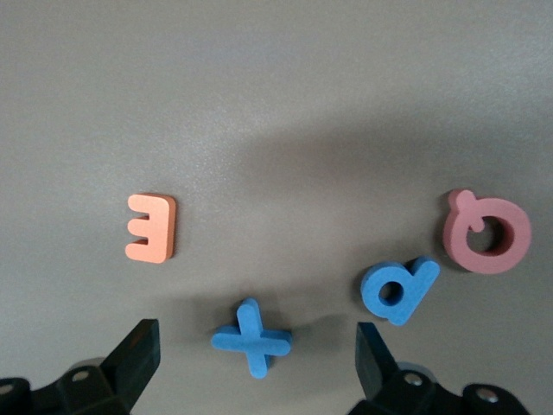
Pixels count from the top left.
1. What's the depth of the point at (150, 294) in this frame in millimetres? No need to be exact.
168 mm
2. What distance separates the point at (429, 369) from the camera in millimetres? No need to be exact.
159 mm
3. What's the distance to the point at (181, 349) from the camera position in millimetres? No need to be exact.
171 mm
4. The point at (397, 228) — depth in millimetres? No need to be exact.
151 mm
